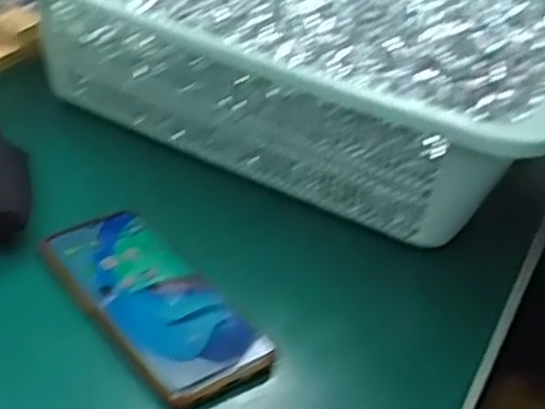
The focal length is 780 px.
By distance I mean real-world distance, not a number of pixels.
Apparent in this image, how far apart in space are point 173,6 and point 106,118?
11.2 centimetres

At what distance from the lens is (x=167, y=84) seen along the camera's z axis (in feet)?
1.999

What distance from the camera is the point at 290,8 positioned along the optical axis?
653 mm

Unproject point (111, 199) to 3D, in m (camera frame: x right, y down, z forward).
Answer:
(-0.143, -0.005, 0.691)

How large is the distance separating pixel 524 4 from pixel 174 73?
30.2 cm

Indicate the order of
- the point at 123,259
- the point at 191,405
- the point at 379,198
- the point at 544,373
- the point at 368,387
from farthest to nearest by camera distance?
the point at 544,373 > the point at 368,387 > the point at 379,198 > the point at 123,259 > the point at 191,405

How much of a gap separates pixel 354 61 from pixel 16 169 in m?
0.248

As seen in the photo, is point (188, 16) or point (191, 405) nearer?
point (191, 405)

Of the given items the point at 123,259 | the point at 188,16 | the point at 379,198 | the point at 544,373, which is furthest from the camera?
the point at 544,373

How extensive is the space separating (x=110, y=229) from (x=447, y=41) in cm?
27.7

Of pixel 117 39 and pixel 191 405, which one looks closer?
pixel 191 405

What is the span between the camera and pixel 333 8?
2.121 ft

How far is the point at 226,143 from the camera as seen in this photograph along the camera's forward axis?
60.8 centimetres

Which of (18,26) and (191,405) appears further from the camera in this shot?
(18,26)

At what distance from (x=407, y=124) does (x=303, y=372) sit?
0.952 ft

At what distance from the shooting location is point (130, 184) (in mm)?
685

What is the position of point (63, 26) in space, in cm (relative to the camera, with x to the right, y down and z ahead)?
(-17.0, -14.5, 63.8)

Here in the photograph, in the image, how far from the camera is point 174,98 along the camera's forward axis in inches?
24.20

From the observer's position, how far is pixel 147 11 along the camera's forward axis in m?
0.624

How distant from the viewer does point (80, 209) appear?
69.1 cm

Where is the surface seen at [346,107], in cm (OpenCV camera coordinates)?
(4.5, -6.0, 51.1)

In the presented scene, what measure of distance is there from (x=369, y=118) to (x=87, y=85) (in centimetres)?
26.4

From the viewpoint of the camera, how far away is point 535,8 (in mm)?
714
